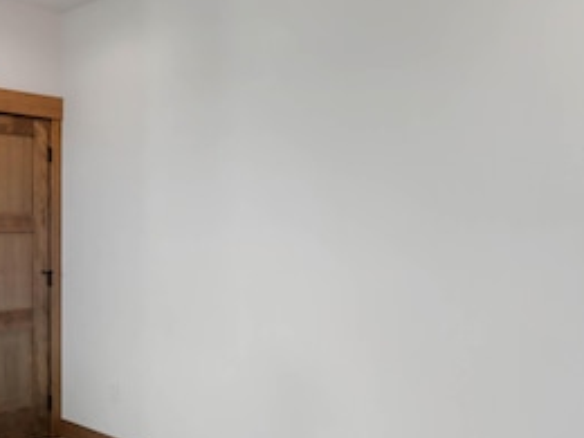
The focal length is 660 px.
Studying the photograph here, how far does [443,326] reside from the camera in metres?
2.66

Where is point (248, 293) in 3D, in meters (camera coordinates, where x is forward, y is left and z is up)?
(3.22, 0.23, -0.36)

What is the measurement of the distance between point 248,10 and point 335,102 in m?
0.71

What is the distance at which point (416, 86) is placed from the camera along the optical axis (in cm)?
276

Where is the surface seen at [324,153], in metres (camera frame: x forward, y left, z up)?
(2.99, -0.12, 0.28)

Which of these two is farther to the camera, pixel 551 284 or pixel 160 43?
pixel 160 43

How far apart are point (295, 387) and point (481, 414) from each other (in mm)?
801

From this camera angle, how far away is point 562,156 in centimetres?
245

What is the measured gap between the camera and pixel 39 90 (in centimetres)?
400

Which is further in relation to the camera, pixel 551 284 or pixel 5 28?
pixel 5 28

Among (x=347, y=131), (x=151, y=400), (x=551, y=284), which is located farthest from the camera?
(x=151, y=400)

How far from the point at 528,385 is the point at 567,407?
13cm

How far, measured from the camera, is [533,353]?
249 centimetres

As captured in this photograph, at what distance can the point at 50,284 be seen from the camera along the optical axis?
4.07m

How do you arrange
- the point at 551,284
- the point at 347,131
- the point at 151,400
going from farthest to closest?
the point at 151,400 > the point at 347,131 > the point at 551,284

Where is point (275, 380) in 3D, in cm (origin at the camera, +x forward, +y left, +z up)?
(310, 9, -75)

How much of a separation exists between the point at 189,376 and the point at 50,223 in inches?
56.9

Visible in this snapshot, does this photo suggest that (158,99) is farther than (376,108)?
Yes

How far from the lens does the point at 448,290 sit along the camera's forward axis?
266 cm

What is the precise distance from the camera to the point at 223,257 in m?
3.32

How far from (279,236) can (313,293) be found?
1.01 ft

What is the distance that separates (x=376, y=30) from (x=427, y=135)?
0.50 m

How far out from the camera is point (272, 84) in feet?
10.4
